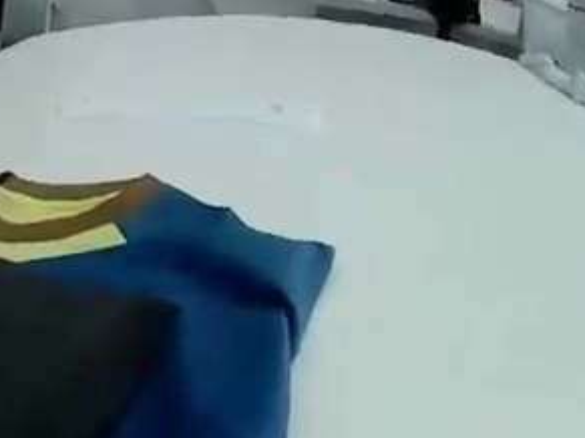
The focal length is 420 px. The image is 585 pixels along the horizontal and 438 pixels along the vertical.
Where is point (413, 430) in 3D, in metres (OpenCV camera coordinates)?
(0.049, 0.075, 0.141)

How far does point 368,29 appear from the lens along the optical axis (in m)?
0.83

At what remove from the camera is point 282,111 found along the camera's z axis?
1.246 feet

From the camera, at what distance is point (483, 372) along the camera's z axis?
0.17m

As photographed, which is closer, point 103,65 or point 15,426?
point 15,426

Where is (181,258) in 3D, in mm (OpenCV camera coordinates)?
(-52, 18, 194)

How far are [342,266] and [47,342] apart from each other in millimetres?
144

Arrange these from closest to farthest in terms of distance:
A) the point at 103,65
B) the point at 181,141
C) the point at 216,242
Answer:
the point at 216,242 < the point at 181,141 < the point at 103,65

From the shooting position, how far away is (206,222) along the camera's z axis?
8.66 inches

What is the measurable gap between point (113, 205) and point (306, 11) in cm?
242.9

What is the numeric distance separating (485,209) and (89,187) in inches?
10.44

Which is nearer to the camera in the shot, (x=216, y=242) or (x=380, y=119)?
(x=216, y=242)

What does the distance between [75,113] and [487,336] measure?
400 mm

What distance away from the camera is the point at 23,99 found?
0.44 metres

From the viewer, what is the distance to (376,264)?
0.22 metres

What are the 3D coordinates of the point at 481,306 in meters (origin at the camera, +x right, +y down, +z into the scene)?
(0.098, 0.038, 0.199)

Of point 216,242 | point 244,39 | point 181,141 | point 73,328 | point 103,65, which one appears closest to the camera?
point 73,328

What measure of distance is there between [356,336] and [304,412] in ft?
0.15

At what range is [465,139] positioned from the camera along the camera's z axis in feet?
1.22

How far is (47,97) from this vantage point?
1.432ft

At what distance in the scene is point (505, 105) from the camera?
506 mm

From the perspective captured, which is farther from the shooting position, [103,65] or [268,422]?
[103,65]

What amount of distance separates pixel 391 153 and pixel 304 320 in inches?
7.56
